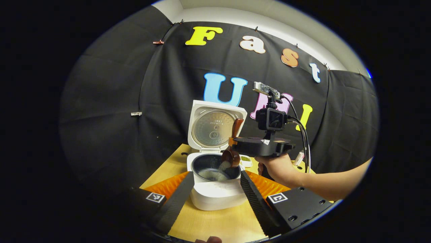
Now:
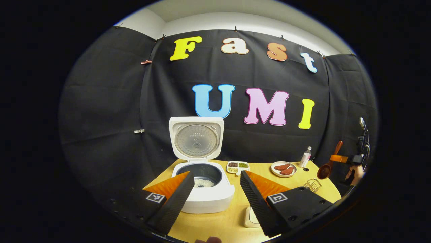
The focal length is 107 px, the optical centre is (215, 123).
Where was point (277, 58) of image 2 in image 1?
[288, 63]
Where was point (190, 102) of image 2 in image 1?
[199, 89]
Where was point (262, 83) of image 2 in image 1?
[272, 83]
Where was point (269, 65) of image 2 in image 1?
[280, 68]
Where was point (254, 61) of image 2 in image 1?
[268, 61]
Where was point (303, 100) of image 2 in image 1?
[304, 105]
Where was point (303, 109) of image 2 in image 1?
[302, 113]
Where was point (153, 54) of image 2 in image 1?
[167, 36]
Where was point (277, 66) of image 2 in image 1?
[287, 71]
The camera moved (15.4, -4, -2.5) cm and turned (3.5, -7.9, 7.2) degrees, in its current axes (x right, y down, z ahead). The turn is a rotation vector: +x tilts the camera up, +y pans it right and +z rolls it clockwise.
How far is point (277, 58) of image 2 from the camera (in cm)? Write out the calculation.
Same point in image 1: (288, 63)
Lens distortion: too large to triangulate
Depth by eye ≈ 63.6 cm
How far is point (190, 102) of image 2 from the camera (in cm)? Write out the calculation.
Same point in image 1: (199, 89)
Lens distortion: too large to triangulate
Depth by eye ≈ 80.1 cm
